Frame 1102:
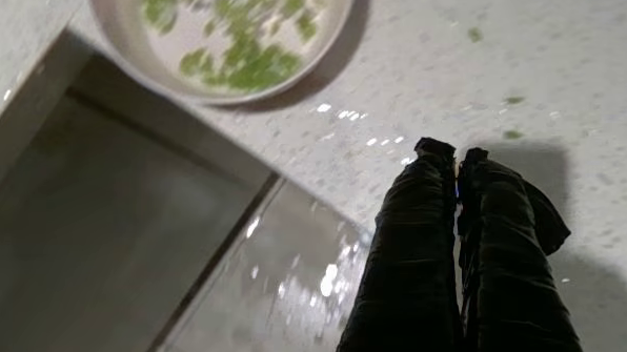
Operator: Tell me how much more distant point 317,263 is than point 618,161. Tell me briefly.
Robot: Around 907 millimeters deeper.
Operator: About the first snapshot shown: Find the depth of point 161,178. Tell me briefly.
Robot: The camera is 678 millimeters from point 161,178.
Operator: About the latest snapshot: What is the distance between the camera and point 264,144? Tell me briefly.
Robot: Around 350 millimeters.
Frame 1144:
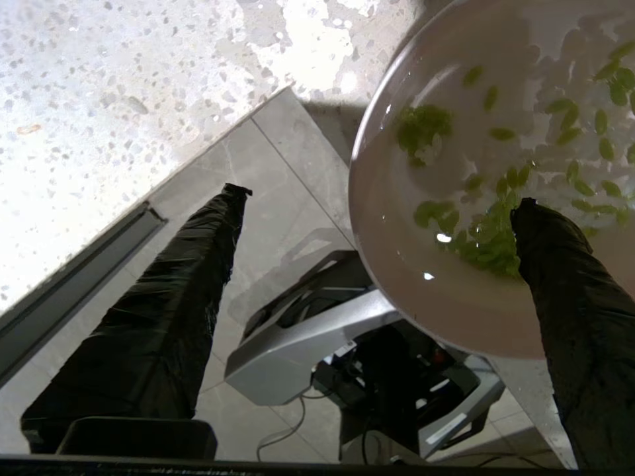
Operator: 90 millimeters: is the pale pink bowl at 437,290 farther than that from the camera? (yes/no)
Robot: yes
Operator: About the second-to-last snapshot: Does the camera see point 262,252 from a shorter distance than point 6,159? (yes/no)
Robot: no
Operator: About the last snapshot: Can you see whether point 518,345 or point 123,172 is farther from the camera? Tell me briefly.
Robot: Point 123,172 sits farther back.
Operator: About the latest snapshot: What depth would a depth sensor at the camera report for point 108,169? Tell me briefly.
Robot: Somewhere near 185 millimeters.
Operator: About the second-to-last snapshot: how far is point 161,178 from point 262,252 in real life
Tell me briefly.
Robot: About 592 millimeters.
